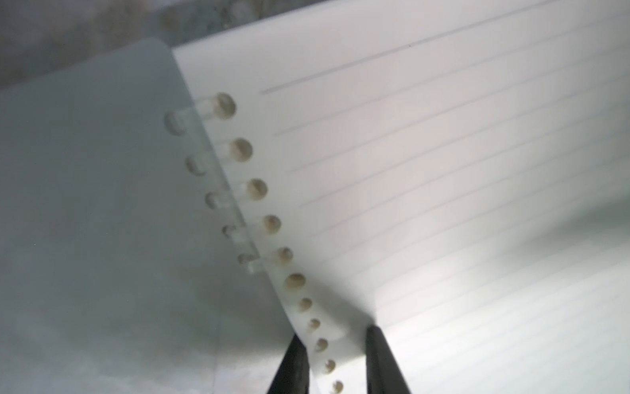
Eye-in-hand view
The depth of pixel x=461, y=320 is 10.3 centimetres.
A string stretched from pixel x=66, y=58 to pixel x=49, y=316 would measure 7.0 centimetres.
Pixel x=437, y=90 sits 7.1 centimetres from the camera.
